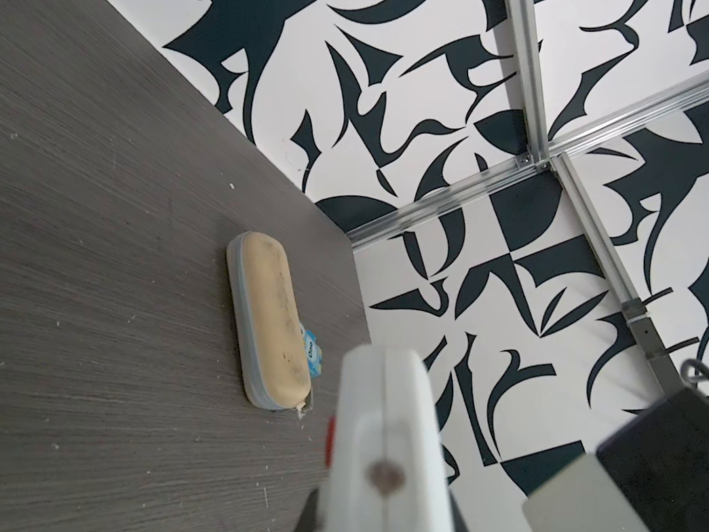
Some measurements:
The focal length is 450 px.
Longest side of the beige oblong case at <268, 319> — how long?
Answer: 17.5 centimetres
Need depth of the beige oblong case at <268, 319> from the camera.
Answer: 45.8 centimetres
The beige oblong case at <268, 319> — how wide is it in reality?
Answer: 6.5 centimetres
